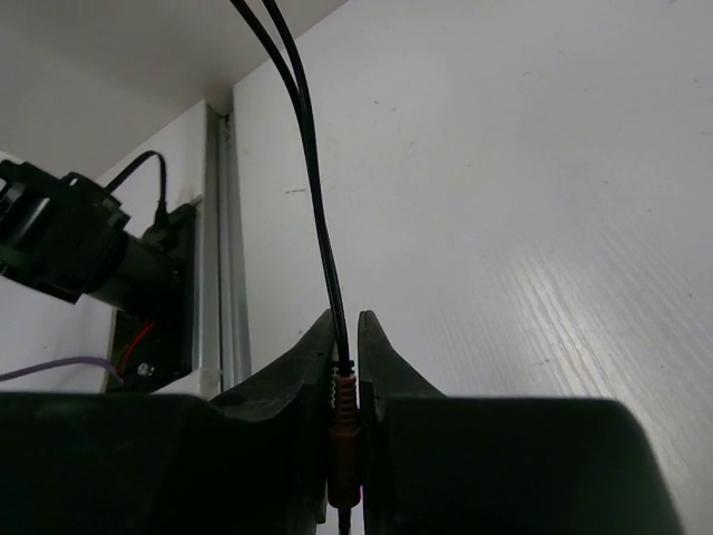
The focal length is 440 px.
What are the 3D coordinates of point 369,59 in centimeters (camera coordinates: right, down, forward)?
(0.3, -20.4, 43.5)

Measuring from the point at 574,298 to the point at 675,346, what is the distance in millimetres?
49

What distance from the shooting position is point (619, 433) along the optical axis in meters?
0.032

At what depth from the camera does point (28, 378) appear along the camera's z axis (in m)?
0.464

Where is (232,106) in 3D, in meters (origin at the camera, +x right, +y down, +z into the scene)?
(-0.179, -0.210, 0.580)

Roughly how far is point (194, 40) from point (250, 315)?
375mm

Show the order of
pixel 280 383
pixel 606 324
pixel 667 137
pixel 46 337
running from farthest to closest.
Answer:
1. pixel 46 337
2. pixel 667 137
3. pixel 606 324
4. pixel 280 383

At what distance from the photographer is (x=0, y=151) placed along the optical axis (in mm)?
571

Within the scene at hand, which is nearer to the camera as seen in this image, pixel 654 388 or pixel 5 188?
pixel 654 388

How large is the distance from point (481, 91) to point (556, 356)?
0.213 m

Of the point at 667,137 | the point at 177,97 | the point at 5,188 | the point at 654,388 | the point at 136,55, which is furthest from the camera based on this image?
the point at 177,97

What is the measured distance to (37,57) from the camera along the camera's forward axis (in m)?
0.498

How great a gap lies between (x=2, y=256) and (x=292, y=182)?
218 millimetres

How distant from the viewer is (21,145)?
57.2 cm

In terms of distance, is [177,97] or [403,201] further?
[177,97]

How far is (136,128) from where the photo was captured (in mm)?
587

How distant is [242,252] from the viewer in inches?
15.48

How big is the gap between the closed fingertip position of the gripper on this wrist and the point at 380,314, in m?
0.135

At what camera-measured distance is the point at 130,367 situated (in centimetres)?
37.7

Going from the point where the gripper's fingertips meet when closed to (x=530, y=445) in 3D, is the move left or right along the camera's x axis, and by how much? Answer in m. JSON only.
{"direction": "right", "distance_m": 0.018}

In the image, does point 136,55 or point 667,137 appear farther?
point 136,55

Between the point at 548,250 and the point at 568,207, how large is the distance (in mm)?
29

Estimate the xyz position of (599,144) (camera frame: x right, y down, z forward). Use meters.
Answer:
(0.141, -0.073, 0.263)

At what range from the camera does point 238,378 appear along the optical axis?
0.320 metres

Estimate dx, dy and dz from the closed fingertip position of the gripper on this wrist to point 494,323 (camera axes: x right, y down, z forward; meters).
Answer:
(0.077, 0.014, 0.093)

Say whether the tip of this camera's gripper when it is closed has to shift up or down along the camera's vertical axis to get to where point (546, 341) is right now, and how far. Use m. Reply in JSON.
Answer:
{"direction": "down", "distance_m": 0.021}

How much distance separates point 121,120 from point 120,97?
0.034 meters
